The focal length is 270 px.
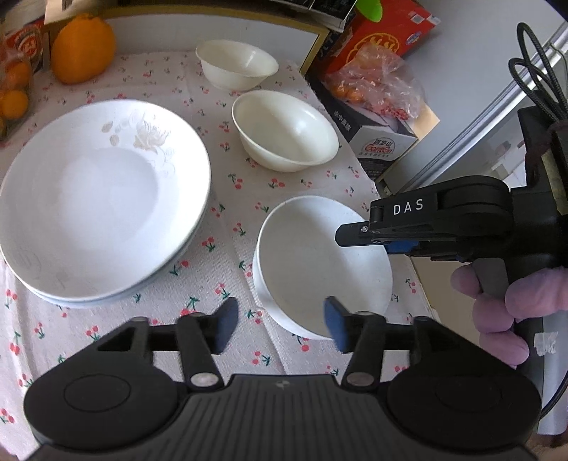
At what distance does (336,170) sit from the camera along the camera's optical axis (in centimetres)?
29.3

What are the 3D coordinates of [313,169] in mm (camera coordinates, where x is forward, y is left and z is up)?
(281, -34, 79)

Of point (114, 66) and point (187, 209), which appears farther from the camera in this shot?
point (114, 66)

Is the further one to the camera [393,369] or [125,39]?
[125,39]

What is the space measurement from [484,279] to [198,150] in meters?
0.203

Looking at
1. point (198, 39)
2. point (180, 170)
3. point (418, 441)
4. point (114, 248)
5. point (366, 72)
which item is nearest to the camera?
point (418, 441)

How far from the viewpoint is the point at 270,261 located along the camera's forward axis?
0.173m

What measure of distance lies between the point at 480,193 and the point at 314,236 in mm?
126

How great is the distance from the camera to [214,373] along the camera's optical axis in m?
0.062

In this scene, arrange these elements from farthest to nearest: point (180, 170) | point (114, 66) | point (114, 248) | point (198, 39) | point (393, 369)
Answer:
1. point (198, 39)
2. point (114, 66)
3. point (393, 369)
4. point (180, 170)
5. point (114, 248)

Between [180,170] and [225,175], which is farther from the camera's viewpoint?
[225,175]

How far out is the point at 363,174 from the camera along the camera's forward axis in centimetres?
30.6

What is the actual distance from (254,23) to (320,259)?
0.401m

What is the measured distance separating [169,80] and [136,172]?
177mm

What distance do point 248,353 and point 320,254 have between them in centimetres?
9.0

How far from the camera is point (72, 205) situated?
6.09 inches

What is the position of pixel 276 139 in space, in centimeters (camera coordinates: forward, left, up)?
(28.1, 0.6, 11.4)

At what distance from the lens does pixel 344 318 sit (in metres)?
0.099

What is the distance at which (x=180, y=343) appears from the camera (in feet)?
0.249

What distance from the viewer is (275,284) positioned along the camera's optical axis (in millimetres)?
168

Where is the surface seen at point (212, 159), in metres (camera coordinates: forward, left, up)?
(0.237, 0.066, 0.078)

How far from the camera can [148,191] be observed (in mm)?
179

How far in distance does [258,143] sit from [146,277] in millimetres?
193
